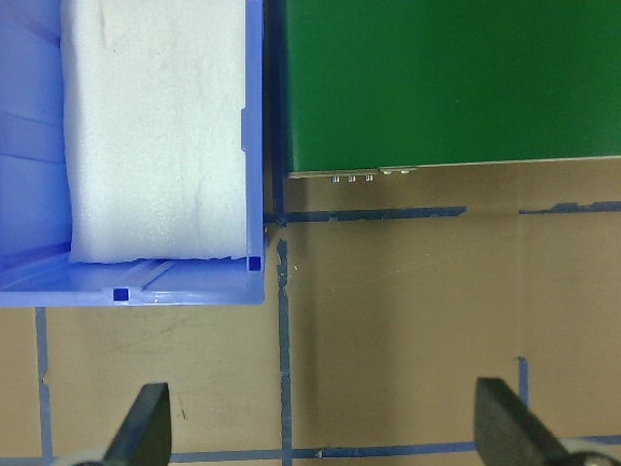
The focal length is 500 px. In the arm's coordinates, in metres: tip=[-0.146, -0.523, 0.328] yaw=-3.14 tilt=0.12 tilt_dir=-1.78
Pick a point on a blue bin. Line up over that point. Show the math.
Blue bin: at (24, 201)
Where the gripper would land: (287, 272)
Offset right in the image: about -0.209 m
Offset up in the image: about 0.072 m
Image right, in the arm's axes = (cos(yaw), sin(yaw)) = (cos(-3.14), sin(-3.14)) = (-1.000, -0.002)
Image up, in the arm's axes = (-sin(yaw), cos(yaw)) = (0.002, -1.000)
Move = offset right * image right + offset up * image up = -0.209 * (-1.000, -0.002) + 0.072 * (0.002, -1.000) = (0.209, -0.072) m
Goal = tip + move = (-0.146, -0.523) + (0.209, -0.072) = (0.063, -0.595) m
Length of the move = sqrt(0.209^2 + (-0.072)^2) = 0.221 m
Already lined up (within 0.02 m)? 0.221 >= 0.02, so no
